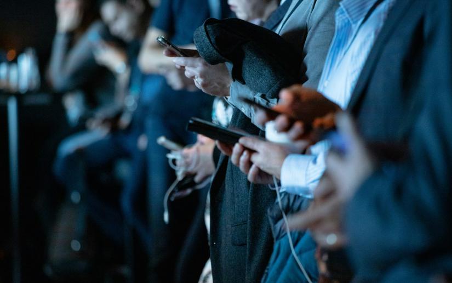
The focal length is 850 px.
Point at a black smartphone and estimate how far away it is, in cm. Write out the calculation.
Location: (215, 131)
Edge pixels: (187, 124), (250, 135)
Size in the image = √((250 - 187)² + (135 - 124)²) = 64 px
Physical size ≈ 11.0 cm
Distance from the camera = focal length × physical size / size in the image = 850 × 11.0 / 64 = 146.1 cm
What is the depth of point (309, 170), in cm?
138.3
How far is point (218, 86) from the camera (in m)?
1.642
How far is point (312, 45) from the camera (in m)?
1.513
